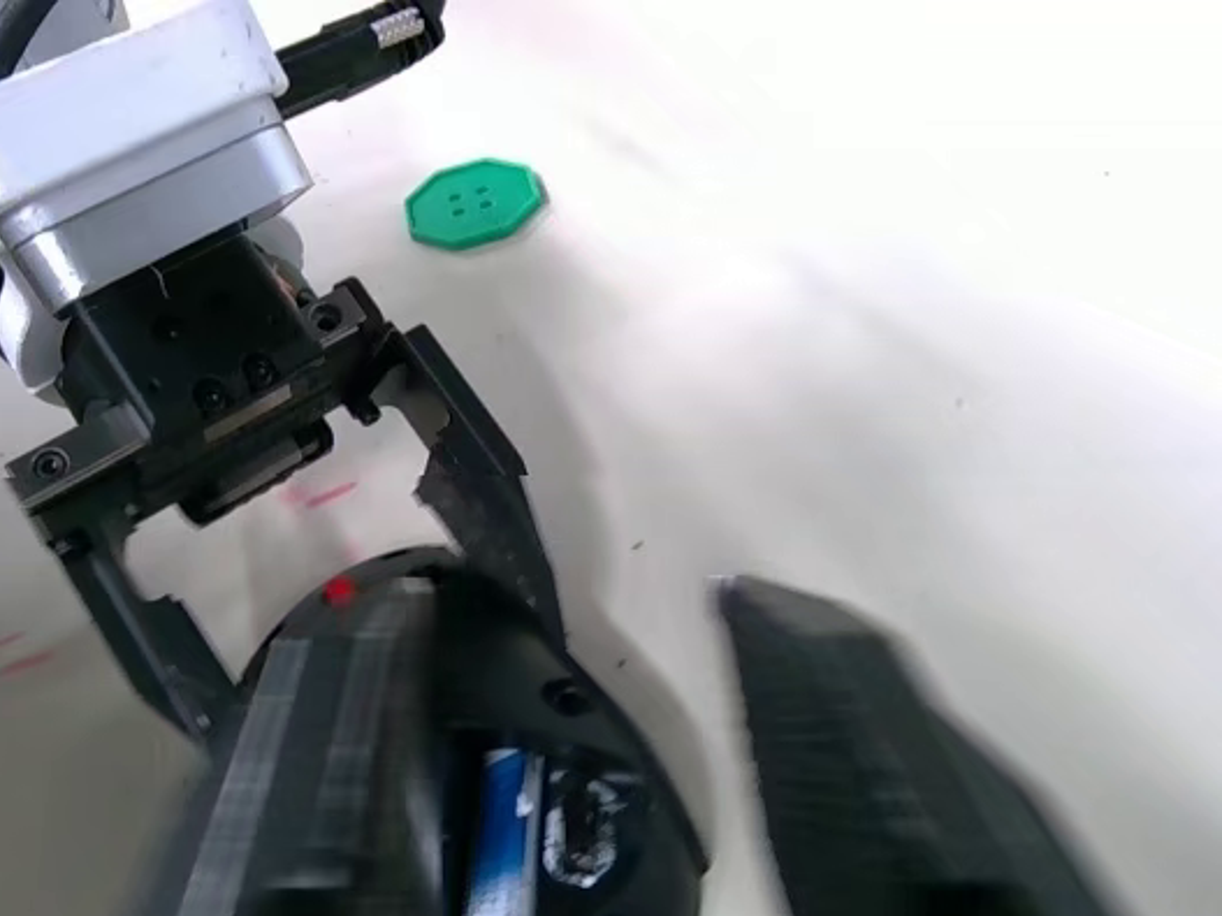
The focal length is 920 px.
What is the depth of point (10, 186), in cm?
12.2
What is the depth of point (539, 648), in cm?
18.0
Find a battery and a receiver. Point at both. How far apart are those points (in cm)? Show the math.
Battery: at (492, 847), depth ≈ 15.7 cm
Receiver: at (580, 868), depth ≈ 15.3 cm
Gap across the image ≈ 1.5 cm
Depth gap = 15.7 − 15.3 = 0.4 cm
Distance = √(gap across the image² + depth gap²) = √(1.5² + 0.4²) = 1.6 cm
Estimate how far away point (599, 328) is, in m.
0.28
